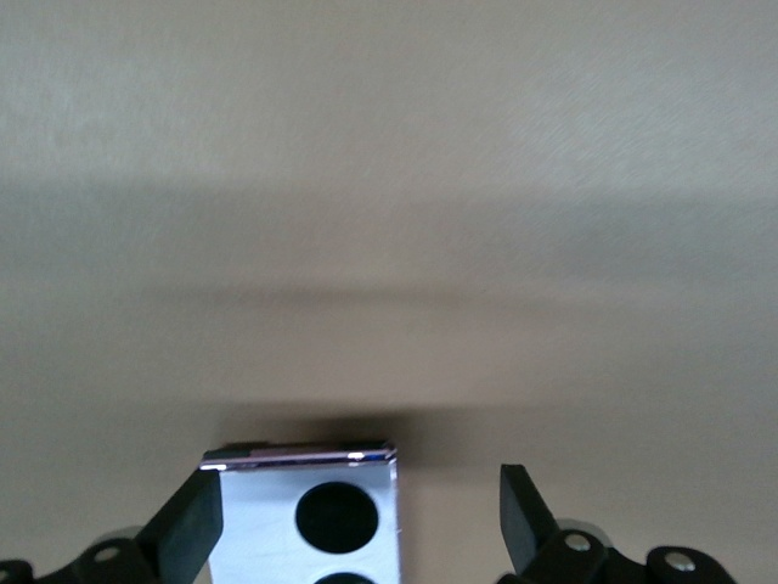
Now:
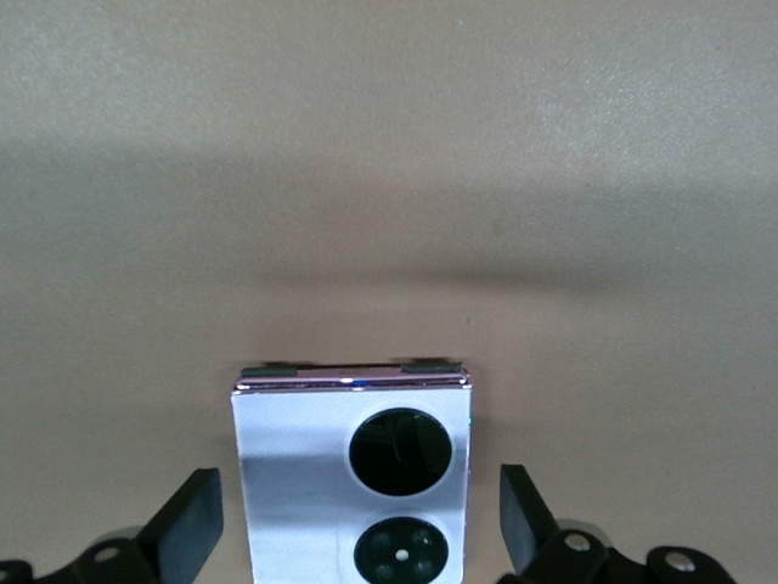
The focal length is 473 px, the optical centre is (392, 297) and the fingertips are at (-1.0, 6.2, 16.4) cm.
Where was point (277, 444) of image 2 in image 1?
[236, 513]
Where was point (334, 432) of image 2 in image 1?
[282, 502]
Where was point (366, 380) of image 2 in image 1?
[307, 458]
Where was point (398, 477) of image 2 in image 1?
[337, 538]
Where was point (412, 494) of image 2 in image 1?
[350, 552]
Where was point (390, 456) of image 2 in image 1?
[330, 521]
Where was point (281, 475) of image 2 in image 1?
[239, 539]
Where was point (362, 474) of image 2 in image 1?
[307, 536]
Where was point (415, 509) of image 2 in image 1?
[353, 565]
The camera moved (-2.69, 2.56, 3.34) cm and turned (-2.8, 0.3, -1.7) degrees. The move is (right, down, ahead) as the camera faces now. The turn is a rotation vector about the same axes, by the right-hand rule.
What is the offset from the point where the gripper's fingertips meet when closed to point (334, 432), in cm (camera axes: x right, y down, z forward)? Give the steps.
In image 1: (282, 502)
Lens distortion: small
Without the rotation = (282, 502) rotated by (2.8, -0.3, 1.7) degrees = (276, 472)
Shift in x = 276 - 334 = -58 px
Pixels from centre = 276 - 392 = -116 px
Depth = (focal length × move right - pixels from centre × move ahead) / shift = (473 × (-2.69) - (-116) × 3.34) / (-58) = (-1272.37 - (-387.44)) / (-58) = -884.93 / (-58) = 15.3 cm
Right of the camera = (x - centre x) × depth / focal length = (334 - 392) × 15.3 / 473 = -1.9 cm
Down from the camera = (y - centre y) × depth / focal length = (432 - 297) × 15.3 / 473 = 4.4 cm
From the fingertips = (right, down, depth) - fingertips = (-1.9, 4.4, 15.3) - (-1.0, 6.2, 16.4) = (-0.9, -1.8, -1.1) cm
Would the fingertips close on that exact spot? no
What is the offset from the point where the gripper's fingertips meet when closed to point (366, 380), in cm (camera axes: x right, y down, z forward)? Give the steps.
In image 1: (307, 458)
Lens distortion: small
Without the rotation = (307, 458) rotated by (2.8, -0.3, 1.7) degrees = (301, 430)
Shift in x = 301 - 366 = -65 px
Pixels from centre = 301 - 392 = -91 px
Depth = (focal length × move right - pixels from centre × move ahead) / shift = (473 × (-2.69) - (-91) × 3.34) / (-65) = (-1272.37 - (-303.94)) / (-65) = -968.43 / (-65) = 14.9 cm
Right of the camera = (x - centre x) × depth / focal length = (366 - 392) × 14.9 / 473 = -0.8 cm
Down from the camera = (y - centre y) × depth / focal length = (380 - 297) × 14.9 / 473 = 2.6 cm
From the fingertips = (right, down, depth) - fingertips = (-0.8, 2.6, 14.9) - (-1.0, 6.2, 16.4) = (0.2, -3.6, -1.5) cm
Would the fingertips close on that exact spot? no
